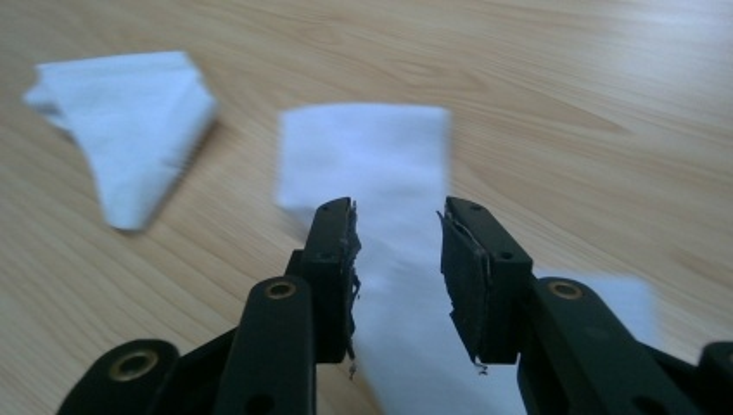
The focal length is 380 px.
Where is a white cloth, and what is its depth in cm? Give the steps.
Location: (130, 102)
Opposite edges: (83, 152), (199, 73)
Apparent span = √((199 − 83)² + (152 − 73)²) = 140 px
True span ≈ 8.1 cm
Distance from the camera = focal length × true span / apparent span = 380 × 8.1 / 140 = 22.0 cm
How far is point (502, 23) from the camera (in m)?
0.23
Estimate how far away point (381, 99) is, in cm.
21.7
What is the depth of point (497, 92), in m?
0.20
